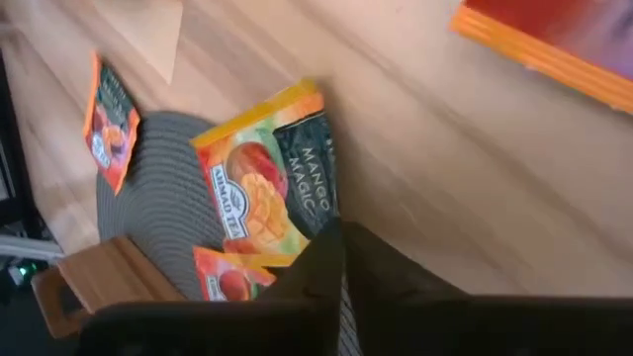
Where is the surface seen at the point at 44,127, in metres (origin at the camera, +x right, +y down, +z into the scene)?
(-0.292, -0.057, 0.344)

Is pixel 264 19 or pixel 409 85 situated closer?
pixel 409 85

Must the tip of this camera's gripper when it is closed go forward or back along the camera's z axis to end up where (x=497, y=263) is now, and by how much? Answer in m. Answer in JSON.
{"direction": "back", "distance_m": 0.020}

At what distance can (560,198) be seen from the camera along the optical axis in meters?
0.076

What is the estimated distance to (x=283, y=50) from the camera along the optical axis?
114 mm

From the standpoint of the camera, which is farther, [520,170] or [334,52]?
[334,52]

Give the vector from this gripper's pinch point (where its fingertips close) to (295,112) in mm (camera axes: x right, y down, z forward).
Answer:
(-17, -41, 0)

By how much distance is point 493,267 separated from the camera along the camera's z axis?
0.297 feet

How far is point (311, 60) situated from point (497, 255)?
0.271ft

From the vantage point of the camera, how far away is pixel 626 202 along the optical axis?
68 millimetres

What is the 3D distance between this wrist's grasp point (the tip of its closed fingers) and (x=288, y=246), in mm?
30

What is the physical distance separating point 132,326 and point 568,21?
8.9 centimetres

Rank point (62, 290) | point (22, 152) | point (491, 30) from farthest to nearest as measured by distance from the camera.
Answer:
point (22, 152), point (62, 290), point (491, 30)

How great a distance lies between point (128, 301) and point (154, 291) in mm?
18

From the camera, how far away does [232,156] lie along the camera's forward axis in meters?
0.135

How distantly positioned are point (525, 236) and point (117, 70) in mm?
227

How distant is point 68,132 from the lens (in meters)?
0.294

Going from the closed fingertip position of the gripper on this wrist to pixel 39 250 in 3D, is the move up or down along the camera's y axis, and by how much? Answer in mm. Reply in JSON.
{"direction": "down", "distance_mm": 90}

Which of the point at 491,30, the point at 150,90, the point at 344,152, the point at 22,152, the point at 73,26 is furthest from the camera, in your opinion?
the point at 22,152

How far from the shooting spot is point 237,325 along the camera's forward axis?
0.035 meters

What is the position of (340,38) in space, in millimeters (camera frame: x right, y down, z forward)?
(8, -44, 99)

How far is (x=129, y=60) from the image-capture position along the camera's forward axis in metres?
0.185

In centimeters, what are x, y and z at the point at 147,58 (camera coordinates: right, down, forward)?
(-9.0, -6.5, 17.2)

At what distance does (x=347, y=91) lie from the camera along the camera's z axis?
10.3 cm

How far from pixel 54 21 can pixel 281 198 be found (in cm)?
24.7

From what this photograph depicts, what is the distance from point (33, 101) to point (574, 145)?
0.455 m
